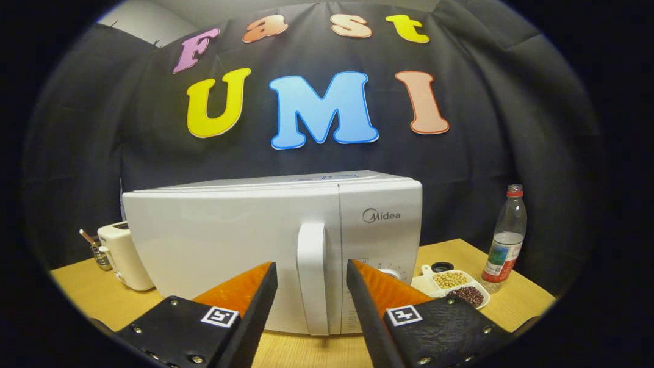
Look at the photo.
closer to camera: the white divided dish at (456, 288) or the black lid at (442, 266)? white divided dish
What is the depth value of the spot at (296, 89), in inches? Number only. 24.3
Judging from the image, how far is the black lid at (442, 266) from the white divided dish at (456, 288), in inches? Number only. 3.9
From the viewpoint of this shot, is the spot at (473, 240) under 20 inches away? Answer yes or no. no
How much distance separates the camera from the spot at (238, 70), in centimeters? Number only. 62.3
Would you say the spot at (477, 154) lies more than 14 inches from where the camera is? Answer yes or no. yes
